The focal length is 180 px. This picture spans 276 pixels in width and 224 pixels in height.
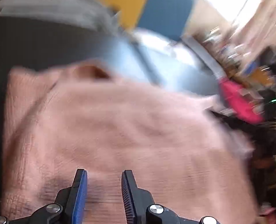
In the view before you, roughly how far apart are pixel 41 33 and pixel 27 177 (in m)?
0.29

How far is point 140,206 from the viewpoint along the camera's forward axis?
0.08 m

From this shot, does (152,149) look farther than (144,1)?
No

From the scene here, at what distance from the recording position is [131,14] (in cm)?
94.2

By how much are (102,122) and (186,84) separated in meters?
0.31

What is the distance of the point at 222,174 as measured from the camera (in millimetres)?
215

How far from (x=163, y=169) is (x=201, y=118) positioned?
0.460 ft

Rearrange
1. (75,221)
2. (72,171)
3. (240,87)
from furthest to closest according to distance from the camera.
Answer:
1. (240,87)
2. (72,171)
3. (75,221)

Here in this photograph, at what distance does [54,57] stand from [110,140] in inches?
6.90

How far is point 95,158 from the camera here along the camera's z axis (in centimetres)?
15.5

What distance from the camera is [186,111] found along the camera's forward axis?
274 millimetres

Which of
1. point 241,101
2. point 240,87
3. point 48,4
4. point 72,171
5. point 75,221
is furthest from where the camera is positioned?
point 240,87

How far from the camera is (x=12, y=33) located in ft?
0.81

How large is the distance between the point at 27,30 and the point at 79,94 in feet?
0.71

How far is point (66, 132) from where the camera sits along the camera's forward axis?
0.16 meters

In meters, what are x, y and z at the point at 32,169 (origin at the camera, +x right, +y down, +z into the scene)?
(-0.080, 0.043, 0.114)

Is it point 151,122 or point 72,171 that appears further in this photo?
point 151,122

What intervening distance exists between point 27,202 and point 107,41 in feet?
1.18

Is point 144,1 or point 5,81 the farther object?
point 144,1

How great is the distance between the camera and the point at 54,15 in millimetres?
531

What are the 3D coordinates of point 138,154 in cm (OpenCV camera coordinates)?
(0.1, 4.2, 17.7)

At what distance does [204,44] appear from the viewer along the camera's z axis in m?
1.54

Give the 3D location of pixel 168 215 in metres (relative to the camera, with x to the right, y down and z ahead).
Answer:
(0.016, 0.047, 0.072)
